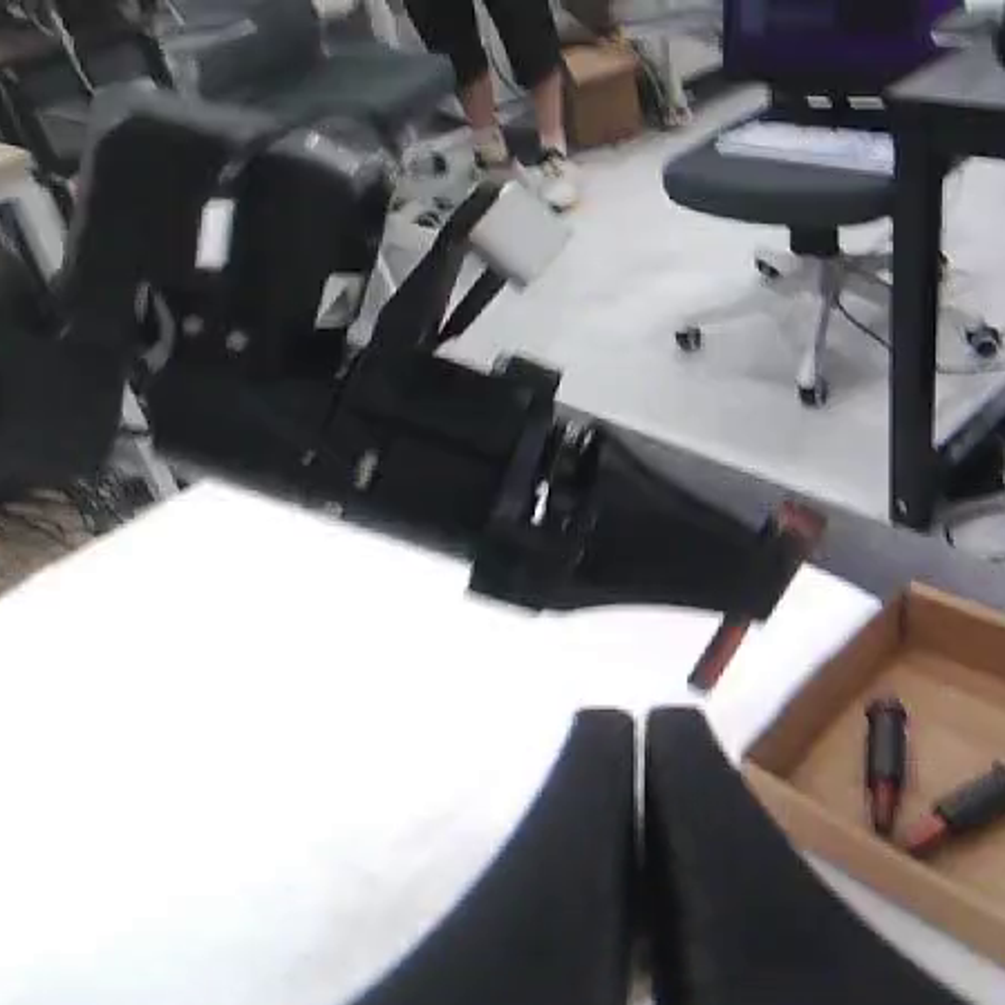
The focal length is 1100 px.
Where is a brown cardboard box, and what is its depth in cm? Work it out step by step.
Pixel: (605, 113)
Endpoints: (599, 46), (606, 144)
Size in the image = √((606 − 599)² + (144 − 46)²) = 98 px
True size ≈ 28.7 cm
Depth = focal length × true size ÷ size in the image = 1100 × 28.7 ÷ 98 = 322.1 cm
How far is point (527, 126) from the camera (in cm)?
354.9
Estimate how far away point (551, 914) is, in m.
0.08
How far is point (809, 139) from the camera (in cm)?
206.9
